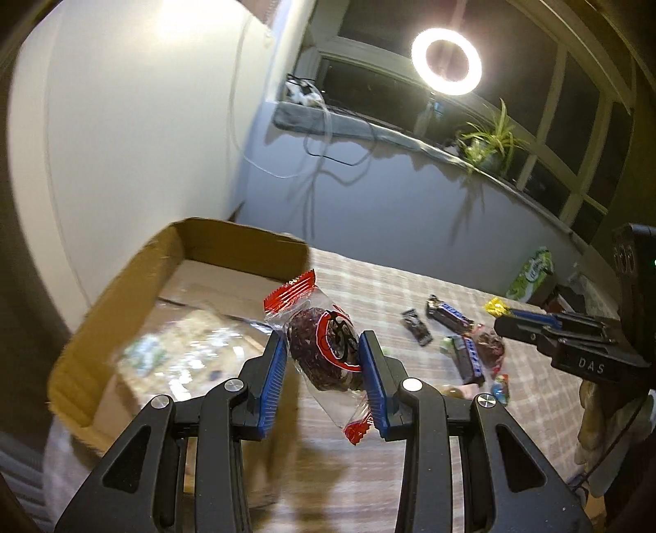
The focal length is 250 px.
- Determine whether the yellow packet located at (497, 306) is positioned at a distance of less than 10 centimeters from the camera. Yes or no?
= No.
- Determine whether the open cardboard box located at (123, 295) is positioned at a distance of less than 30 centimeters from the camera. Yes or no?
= Yes.
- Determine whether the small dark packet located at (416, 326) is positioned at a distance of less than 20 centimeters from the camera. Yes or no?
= No.
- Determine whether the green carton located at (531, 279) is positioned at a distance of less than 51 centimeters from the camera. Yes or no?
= No.
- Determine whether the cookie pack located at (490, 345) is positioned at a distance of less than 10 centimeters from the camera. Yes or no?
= No.
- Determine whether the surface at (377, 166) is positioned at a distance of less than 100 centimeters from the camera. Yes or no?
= Yes.
